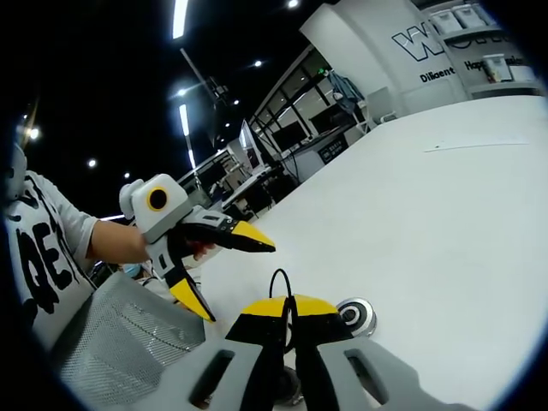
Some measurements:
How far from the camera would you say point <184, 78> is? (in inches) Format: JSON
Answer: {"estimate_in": 74.9}
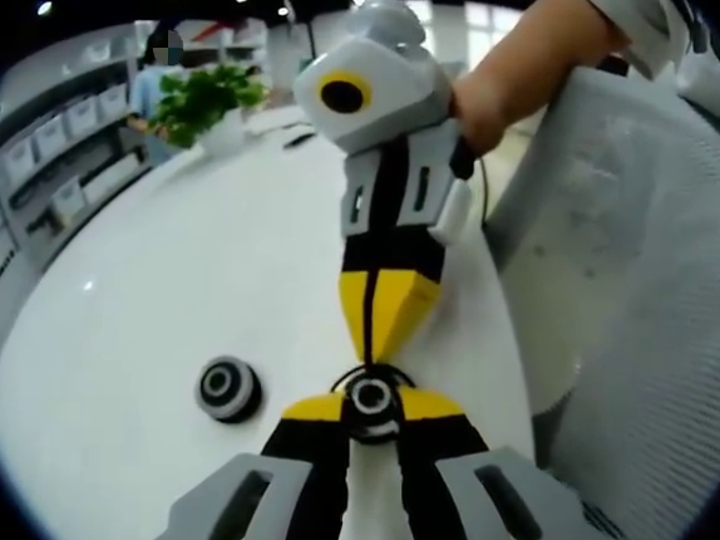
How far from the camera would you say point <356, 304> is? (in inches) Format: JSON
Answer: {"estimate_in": 5.4}
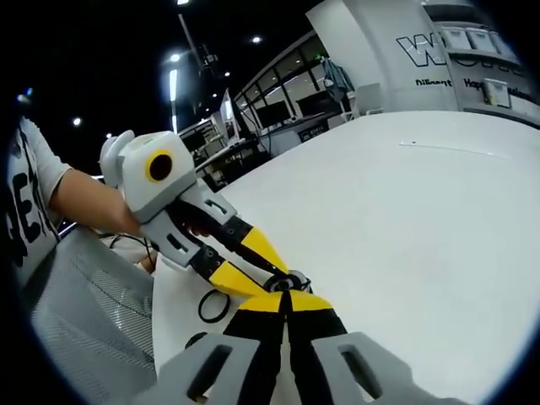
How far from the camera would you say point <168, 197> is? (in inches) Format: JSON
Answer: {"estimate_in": 5.7}
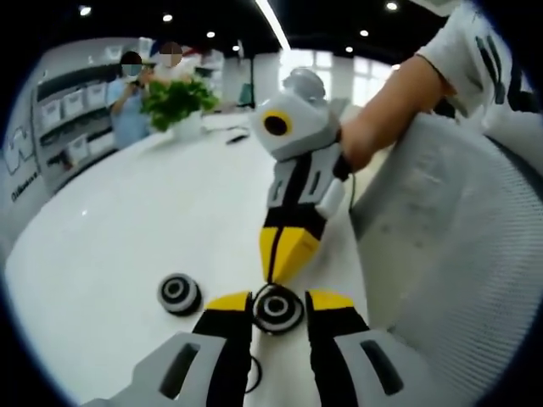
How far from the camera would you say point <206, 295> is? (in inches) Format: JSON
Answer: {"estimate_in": 6.0}
